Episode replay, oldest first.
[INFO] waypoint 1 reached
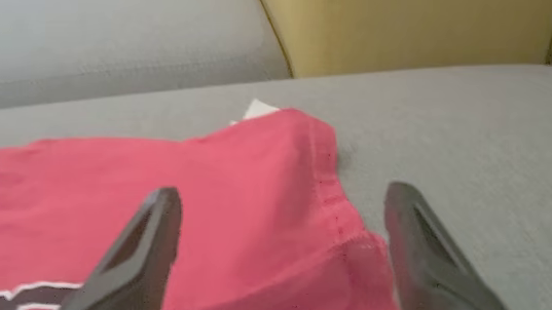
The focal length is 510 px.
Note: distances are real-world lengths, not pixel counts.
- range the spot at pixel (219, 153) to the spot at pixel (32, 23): 50.6 centimetres
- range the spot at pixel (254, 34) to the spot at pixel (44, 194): 44.5 centimetres
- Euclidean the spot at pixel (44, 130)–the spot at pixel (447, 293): 37.4 centimetres
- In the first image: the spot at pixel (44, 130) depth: 38.9 centimetres
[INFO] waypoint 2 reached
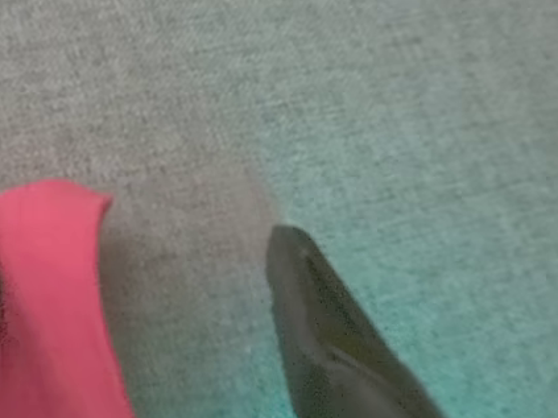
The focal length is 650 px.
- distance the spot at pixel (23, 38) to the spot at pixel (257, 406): 7.3 centimetres
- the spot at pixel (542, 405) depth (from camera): 11.5 centimetres
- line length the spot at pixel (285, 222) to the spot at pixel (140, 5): 4.7 centimetres
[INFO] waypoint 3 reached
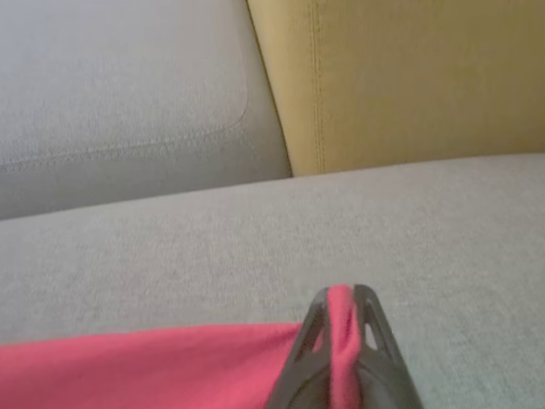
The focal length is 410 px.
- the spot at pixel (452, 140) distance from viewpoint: 40.6 centimetres
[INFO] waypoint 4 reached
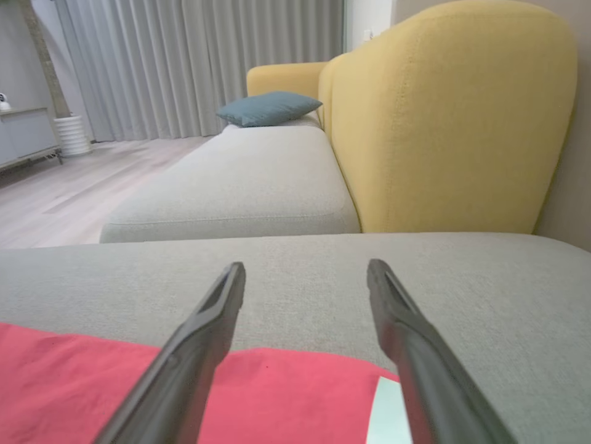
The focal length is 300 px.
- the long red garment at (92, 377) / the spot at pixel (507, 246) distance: 47.0 centimetres
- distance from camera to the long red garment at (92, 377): 19.4 centimetres
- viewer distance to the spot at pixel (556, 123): 46.5 centimetres
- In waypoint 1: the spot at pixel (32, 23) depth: 68.6 centimetres
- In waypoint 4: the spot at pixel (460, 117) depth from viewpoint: 46.5 centimetres
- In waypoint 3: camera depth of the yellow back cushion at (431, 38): 34.3 centimetres
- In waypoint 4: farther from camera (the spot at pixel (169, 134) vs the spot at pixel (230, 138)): the spot at pixel (169, 134)
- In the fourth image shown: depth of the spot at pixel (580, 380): 20.0 centimetres
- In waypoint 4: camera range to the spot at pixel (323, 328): 25.6 centimetres
